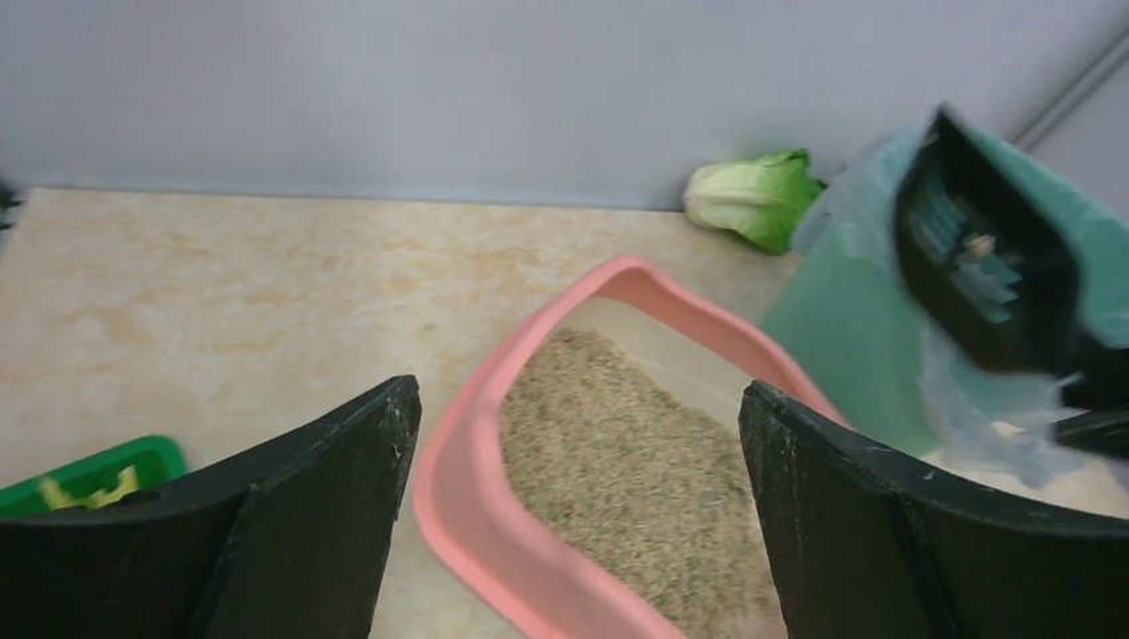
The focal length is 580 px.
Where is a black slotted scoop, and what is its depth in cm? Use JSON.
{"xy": [989, 269], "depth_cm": 29.5}
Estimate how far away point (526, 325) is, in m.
0.414
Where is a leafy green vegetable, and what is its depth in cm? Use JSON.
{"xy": [750, 196], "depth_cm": 67.8}
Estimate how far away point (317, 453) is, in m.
0.094
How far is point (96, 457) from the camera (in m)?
0.354
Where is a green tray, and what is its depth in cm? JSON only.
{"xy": [151, 453], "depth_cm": 36.5}
